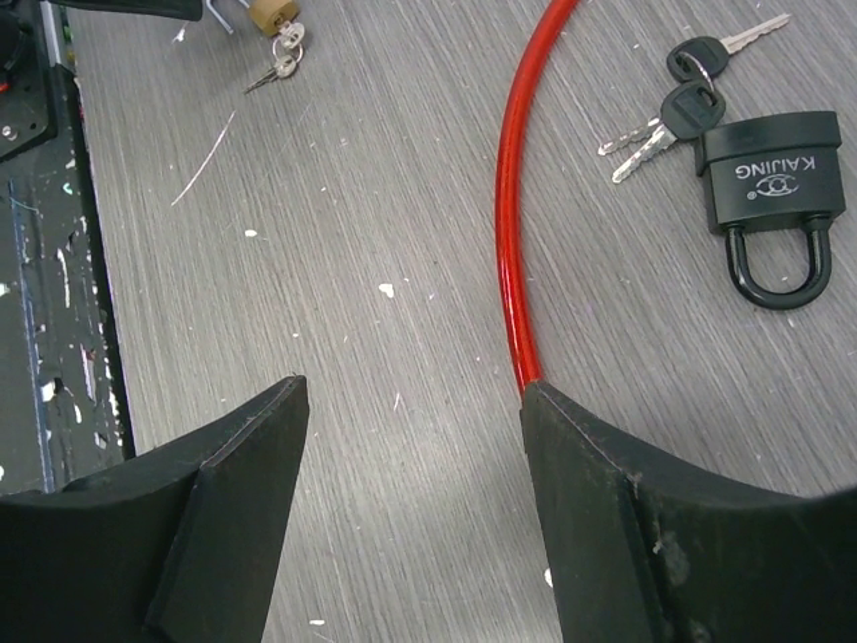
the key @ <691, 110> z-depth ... 10.5 in.
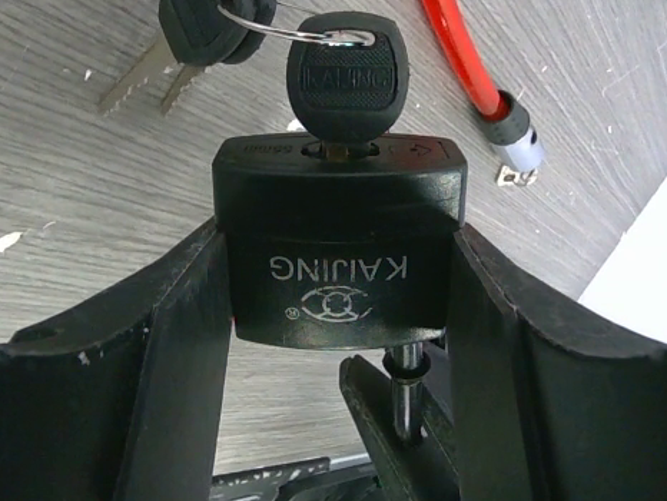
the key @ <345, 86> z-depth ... 4.7 in.
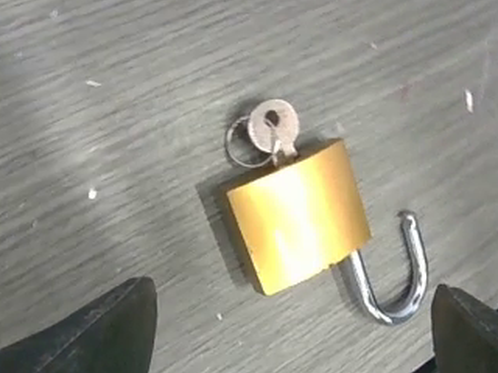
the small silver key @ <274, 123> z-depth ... 8.1 in.
